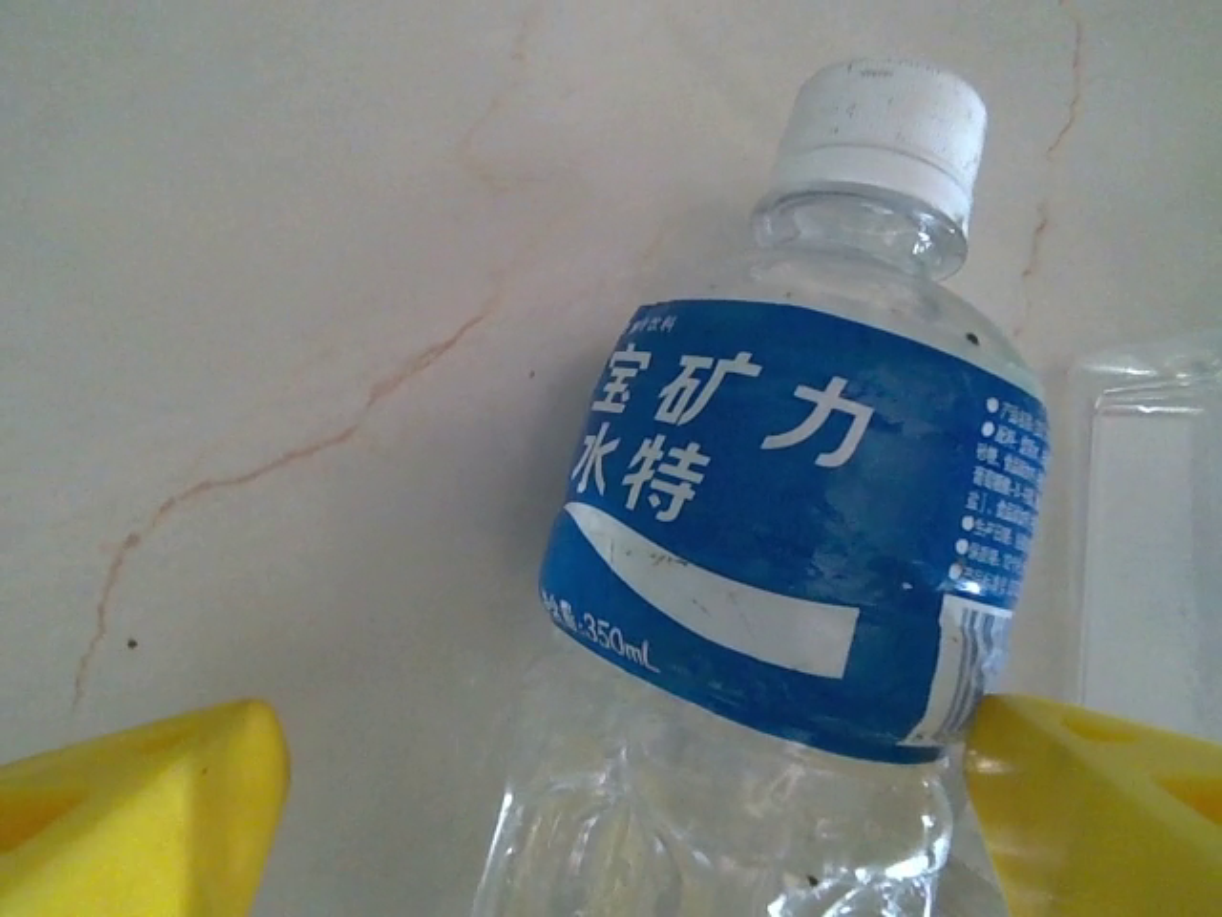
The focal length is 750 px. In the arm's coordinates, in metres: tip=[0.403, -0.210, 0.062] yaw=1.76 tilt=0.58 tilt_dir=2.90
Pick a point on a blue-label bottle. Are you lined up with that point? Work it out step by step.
Blue-label bottle: pixel (802, 518)
Where the gripper would land: (563, 670)
Error right in the image ≈ 0.016 m
Error up in the image ≈ 0.026 m
Image right, in the arm's axes = (cos(yaw), sin(yaw)) = (cos(1.76), sin(1.76)) = (-0.188, 0.982)
Image up, in the arm's axes = (-sin(yaw), cos(yaw)) = (-0.982, -0.188)
Move = error right * image right + error up * image up = 0.016 * (-0.188, 0.982) + 0.026 * (-0.982, -0.188) = (-0.029, 0.011) m
Target = tip + move = (0.403, -0.210) + (-0.029, 0.011) = (0.374, -0.199) m
Distance to move = sqrt((-0.029)^2 + 0.011^2) = 0.031 m
Lined up (within 0.02 m)? 0.031 >= 0.02, so no
